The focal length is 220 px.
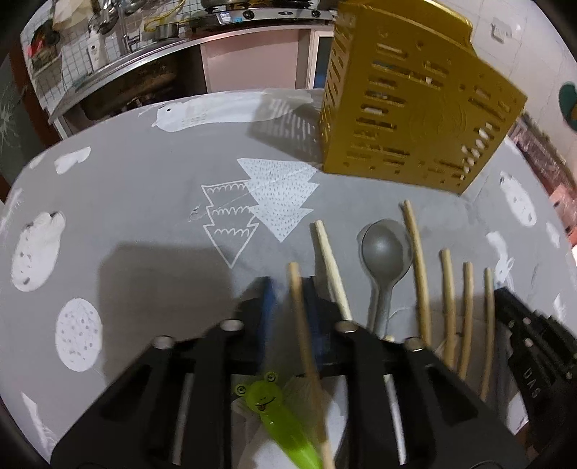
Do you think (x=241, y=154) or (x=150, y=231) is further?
(x=241, y=154)

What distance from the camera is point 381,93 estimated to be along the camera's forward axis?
107mm

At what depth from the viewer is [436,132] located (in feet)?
0.403

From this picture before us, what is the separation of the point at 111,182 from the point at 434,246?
0.277 metres

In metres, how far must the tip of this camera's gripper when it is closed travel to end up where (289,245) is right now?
0.026

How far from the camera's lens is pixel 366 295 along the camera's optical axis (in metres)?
0.121

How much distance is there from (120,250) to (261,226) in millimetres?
104

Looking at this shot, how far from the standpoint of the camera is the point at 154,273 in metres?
0.119

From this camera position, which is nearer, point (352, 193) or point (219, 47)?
point (352, 193)

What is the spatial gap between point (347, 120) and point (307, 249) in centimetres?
8.7

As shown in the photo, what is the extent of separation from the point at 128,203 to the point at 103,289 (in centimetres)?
7.0

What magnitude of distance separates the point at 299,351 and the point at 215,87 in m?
1.004

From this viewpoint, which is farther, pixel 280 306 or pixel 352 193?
pixel 352 193

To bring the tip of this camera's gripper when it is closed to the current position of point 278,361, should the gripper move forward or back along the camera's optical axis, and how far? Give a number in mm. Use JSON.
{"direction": "back", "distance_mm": 29}

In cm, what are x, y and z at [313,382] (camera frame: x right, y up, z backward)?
(1.3, -7.9, -9.6)

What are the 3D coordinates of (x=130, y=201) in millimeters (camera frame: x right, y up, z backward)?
(-126, 23, -144)

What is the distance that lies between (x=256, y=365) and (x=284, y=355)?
49 millimetres

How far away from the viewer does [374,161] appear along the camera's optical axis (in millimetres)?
157

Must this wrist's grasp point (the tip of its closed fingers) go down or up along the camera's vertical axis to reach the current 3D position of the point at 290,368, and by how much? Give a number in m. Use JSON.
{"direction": "down", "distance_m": 0.037}

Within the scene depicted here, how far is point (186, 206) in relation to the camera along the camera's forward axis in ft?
0.474

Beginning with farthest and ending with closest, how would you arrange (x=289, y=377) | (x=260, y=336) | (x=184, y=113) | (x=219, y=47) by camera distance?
(x=219, y=47) > (x=184, y=113) > (x=289, y=377) > (x=260, y=336)

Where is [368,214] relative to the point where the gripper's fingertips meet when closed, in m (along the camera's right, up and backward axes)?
(0.057, 0.046, -0.021)

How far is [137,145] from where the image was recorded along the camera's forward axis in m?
0.177

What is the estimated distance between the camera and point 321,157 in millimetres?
179

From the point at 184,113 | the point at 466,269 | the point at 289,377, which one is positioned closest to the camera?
the point at 289,377

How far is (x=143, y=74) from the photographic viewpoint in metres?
0.546

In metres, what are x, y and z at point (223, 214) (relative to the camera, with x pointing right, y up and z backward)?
(-0.043, 0.010, -0.143)
